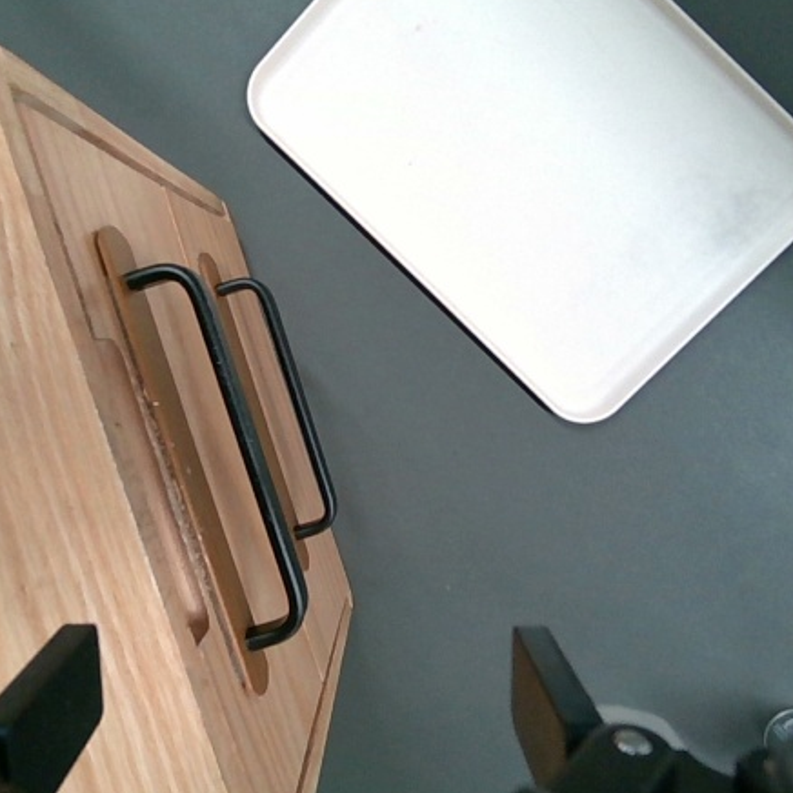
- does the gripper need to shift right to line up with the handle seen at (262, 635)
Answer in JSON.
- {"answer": false}
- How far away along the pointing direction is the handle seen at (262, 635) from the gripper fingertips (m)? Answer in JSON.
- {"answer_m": 0.134}
